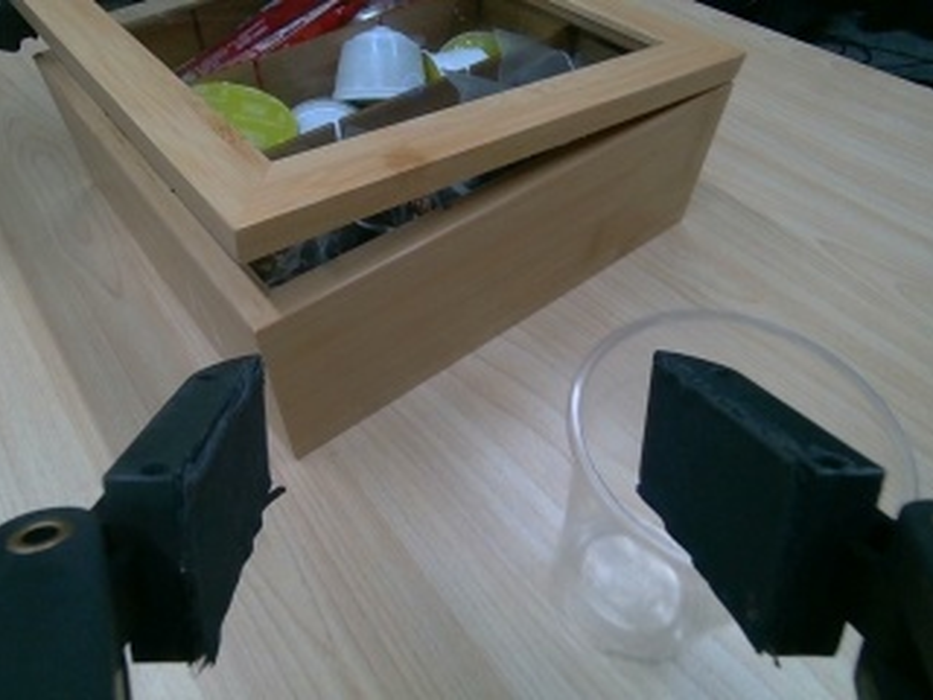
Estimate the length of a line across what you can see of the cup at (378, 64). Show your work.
Physical size ≈ 3.8 cm
Edges: (339, 64), (421, 64)
Apparent size = 421 - 339 = 82 px
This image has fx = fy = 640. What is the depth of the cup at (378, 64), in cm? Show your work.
Distance from the camera = focal length × physical size / apparent size = 640 × 3.8 / 82 = 29.7 cm
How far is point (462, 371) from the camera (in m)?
0.264
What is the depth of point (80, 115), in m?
0.268
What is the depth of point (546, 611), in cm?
20.2
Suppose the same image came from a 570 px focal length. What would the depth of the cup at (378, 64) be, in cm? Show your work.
Distance from the camera = focal length × physical size / apparent size = 570 × 3.8 / 82 = 26.4 cm
